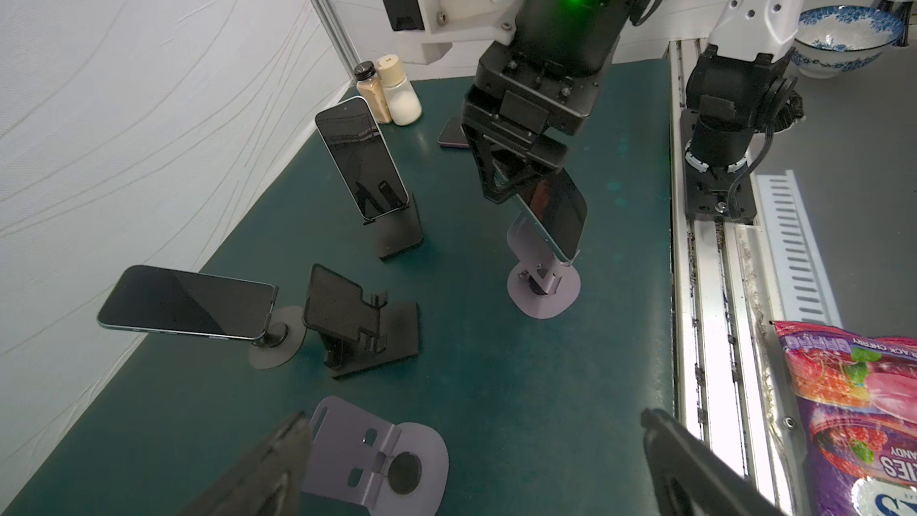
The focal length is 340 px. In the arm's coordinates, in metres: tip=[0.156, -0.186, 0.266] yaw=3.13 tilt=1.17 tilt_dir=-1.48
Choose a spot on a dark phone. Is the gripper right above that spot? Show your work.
Dark phone: at (556, 214)
Going straight down, the gripper lands at: (545, 501)
Error right in the image: about 0.045 m
Error up in the image: about 0.173 m
Image right, in the arm's axes = (cos(yaw), sin(yaw)) = (cos(3.13), sin(3.13)) = (-1.000, 0.012)
Image up, in the arm's axes = (-sin(yaw), cos(yaw)) = (-0.012, -1.000)
Move = error right * image right + error up * image up = 0.045 * (-1.000, 0.012) + 0.173 * (-0.012, -1.000) = (-0.047, -0.172) m
Target = tip + move = (0.156, -0.186) + (-0.047, -0.172) = (0.109, -0.358) m
Distance to move = sqrt((-0.047)^2 + (-0.172)^2) = 0.178 m
Lined up (within 0.02 m)? 0.178 >= 0.02, so no
